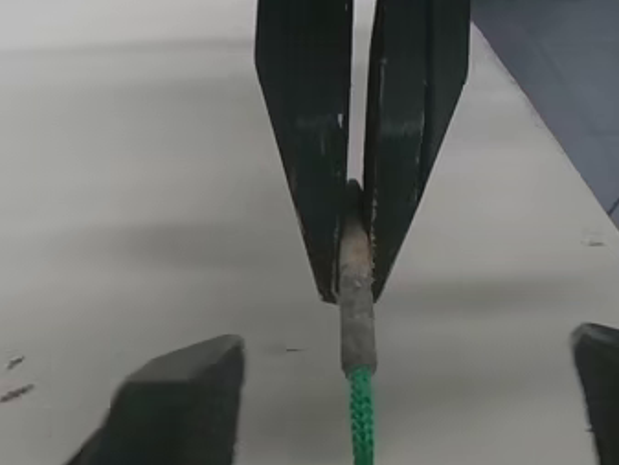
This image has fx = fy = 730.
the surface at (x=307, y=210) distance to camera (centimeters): 12
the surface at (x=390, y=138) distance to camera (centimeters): 12
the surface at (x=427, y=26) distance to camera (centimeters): 12
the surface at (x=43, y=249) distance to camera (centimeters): 21
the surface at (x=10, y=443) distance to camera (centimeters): 16
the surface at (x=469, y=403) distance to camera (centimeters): 16
